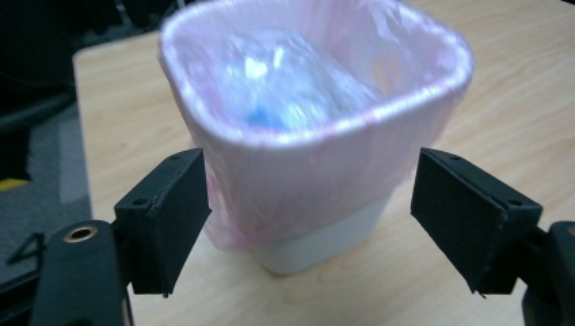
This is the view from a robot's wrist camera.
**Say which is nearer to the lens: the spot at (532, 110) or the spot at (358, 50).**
spot at (358, 50)

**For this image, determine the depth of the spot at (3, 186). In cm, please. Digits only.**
107.0

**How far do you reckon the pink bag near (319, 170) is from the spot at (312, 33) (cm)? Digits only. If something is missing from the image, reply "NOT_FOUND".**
12.7

